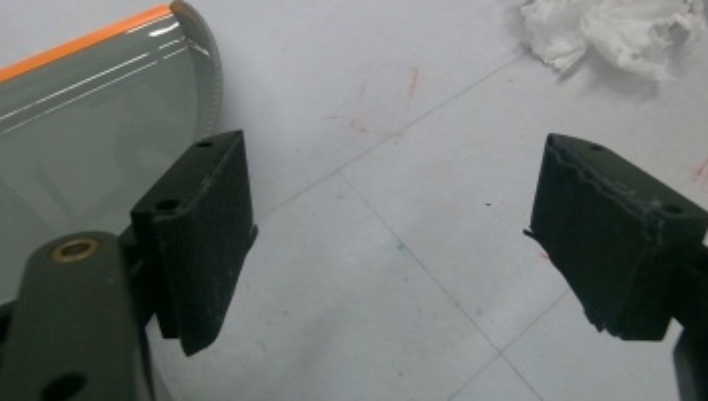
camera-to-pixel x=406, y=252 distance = 16 cm
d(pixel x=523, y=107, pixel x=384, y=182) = 8 cm
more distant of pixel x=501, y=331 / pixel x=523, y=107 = pixel x=523, y=107
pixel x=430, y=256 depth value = 16 cm
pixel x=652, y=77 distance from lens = 20 cm
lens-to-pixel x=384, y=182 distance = 18 cm
